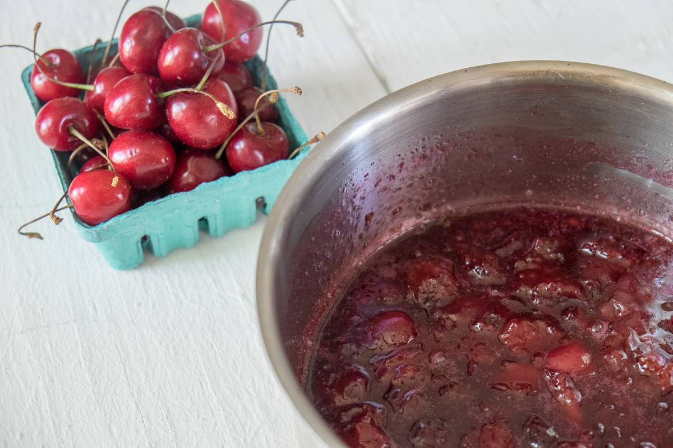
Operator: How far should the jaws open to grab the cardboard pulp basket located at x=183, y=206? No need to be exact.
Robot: 4 inches
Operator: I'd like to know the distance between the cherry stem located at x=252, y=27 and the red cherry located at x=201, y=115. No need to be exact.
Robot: 2 inches
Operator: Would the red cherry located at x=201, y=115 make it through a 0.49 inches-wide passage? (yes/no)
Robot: no
